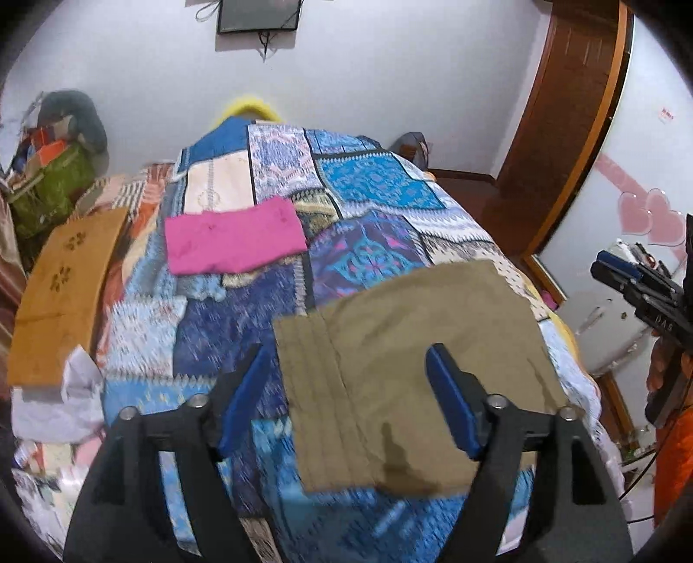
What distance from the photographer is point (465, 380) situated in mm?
83

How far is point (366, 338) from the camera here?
25.5 cm

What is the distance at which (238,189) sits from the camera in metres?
0.553

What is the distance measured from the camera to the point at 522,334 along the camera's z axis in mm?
328

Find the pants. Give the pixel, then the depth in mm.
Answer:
[416,364], 234 mm

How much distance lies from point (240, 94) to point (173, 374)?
4.629 feet

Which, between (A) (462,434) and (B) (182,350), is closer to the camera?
(A) (462,434)

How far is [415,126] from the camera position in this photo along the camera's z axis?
1581mm

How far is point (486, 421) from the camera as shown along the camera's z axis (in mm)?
65

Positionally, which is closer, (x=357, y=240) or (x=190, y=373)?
(x=190, y=373)

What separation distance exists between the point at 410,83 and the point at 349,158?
1180mm

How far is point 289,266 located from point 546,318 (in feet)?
1.519

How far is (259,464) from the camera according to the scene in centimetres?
18.0

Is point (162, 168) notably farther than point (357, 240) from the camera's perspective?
Yes

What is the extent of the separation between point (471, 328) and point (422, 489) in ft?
0.668

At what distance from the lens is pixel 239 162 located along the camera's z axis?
57.6cm

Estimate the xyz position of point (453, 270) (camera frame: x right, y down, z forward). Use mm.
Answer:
(156, -12, 372)

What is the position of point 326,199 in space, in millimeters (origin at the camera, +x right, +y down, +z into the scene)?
(-42, -158, 510)
